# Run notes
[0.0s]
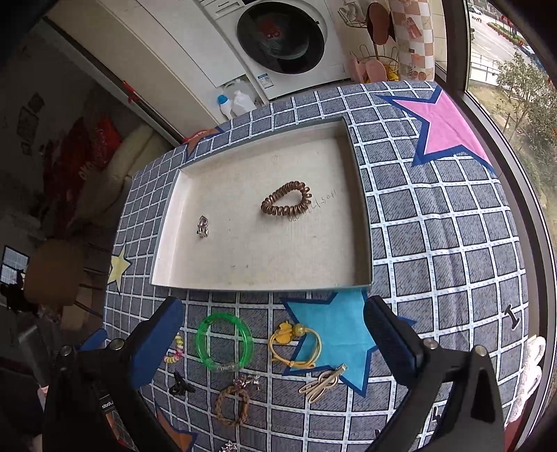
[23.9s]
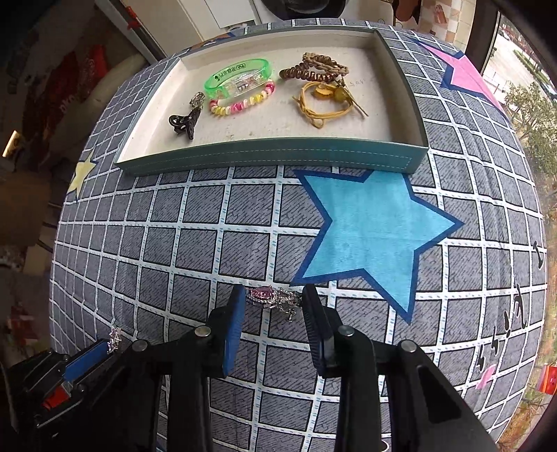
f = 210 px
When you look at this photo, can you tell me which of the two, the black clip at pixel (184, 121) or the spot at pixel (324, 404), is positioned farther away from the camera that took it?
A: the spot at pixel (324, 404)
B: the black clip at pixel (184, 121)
B: the black clip at pixel (184, 121)
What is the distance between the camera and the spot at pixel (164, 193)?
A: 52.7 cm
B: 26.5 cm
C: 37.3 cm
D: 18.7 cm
D: 18.7 cm
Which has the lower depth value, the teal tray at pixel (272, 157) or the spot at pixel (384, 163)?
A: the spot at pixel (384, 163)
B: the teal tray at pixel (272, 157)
A: the spot at pixel (384, 163)
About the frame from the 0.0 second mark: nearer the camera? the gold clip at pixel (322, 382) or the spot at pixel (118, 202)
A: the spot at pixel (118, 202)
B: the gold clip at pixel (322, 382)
B: the gold clip at pixel (322, 382)
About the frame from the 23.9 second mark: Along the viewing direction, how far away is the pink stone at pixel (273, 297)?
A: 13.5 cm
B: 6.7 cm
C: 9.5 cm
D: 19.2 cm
A: 13.5 cm
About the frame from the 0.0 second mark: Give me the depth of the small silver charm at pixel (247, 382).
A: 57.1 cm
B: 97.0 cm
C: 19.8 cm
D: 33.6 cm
C: 19.8 cm
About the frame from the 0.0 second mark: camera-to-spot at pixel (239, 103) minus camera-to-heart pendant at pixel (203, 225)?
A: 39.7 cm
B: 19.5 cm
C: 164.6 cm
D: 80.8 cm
D: 80.8 cm
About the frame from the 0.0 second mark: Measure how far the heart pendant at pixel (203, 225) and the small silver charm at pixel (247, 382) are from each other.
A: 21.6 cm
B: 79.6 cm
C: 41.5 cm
A: 21.6 cm
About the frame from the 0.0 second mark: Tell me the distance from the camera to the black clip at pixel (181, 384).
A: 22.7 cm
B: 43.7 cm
A: 22.7 cm
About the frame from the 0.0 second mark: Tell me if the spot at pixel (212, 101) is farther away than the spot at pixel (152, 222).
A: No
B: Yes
B: Yes
